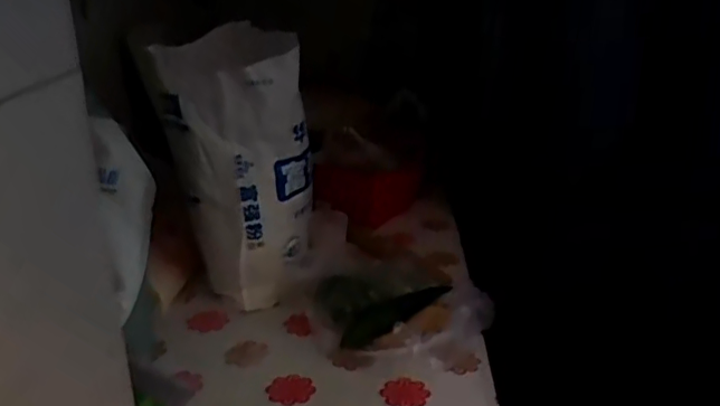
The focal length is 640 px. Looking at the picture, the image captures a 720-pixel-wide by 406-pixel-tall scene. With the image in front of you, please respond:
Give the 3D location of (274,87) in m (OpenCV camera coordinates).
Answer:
(-0.100, -0.135, 0.750)

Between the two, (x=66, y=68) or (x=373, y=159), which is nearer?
(x=66, y=68)

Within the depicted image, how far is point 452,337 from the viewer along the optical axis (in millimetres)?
789

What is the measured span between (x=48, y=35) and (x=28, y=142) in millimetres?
75

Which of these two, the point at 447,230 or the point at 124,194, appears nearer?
the point at 124,194

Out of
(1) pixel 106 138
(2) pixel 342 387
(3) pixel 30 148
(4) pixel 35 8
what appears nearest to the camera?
(4) pixel 35 8

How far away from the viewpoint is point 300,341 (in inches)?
32.31

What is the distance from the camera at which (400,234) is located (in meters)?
1.012

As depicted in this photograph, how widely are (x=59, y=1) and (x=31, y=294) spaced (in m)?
0.217

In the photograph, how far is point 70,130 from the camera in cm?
42.4

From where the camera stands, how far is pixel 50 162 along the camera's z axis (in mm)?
433

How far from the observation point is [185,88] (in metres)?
0.780

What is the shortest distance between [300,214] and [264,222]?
54 mm

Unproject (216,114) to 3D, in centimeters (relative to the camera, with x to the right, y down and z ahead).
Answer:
(-17.7, -10.9, 79.0)

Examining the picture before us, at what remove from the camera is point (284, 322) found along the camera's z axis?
2.779 feet

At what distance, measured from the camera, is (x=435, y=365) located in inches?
29.67

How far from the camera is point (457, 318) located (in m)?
0.798

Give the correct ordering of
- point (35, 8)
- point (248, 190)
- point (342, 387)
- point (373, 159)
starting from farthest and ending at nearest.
point (373, 159) > point (248, 190) > point (342, 387) > point (35, 8)

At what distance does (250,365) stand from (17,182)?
0.418 m

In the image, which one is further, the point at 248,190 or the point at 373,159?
the point at 373,159

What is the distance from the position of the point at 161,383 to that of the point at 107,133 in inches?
10.65

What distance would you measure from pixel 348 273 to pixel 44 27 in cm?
53.3

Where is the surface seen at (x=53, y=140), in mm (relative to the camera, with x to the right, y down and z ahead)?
(-204, -42, 425)
